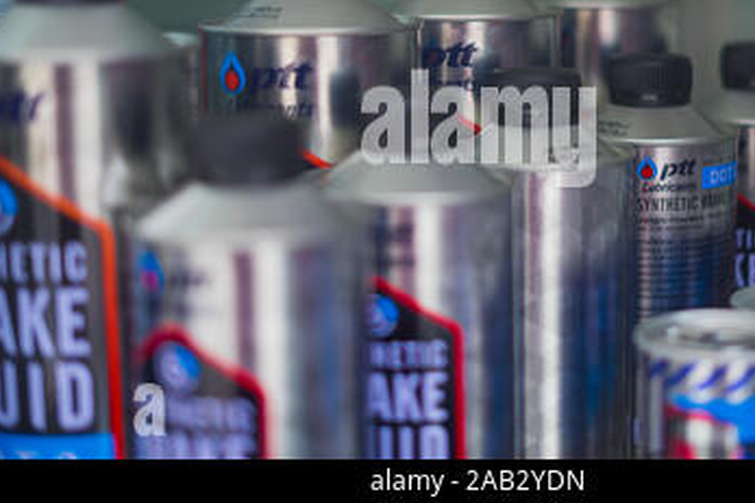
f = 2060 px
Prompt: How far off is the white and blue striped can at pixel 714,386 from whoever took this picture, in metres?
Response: roughly 0.692 m

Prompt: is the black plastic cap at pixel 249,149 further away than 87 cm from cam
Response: nope

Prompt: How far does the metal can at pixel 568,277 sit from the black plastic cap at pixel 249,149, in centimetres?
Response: roughly 16.2 cm

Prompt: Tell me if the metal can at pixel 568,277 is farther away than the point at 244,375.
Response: yep

